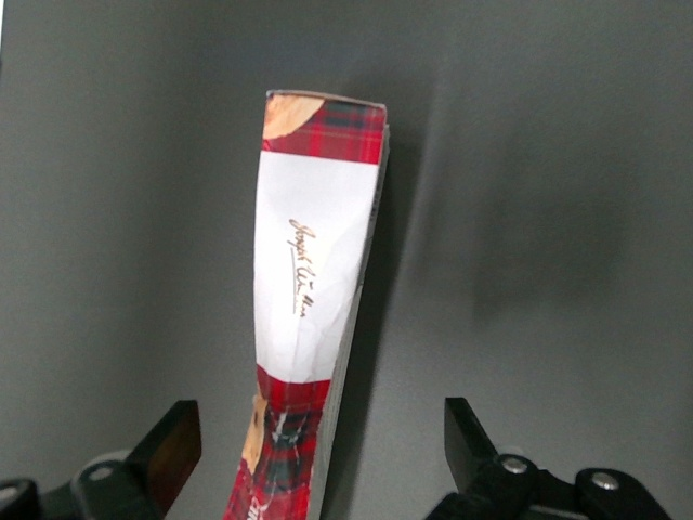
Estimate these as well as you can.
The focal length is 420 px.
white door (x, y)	Not in frame
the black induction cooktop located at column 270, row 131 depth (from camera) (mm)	No black induction cooktop in this image
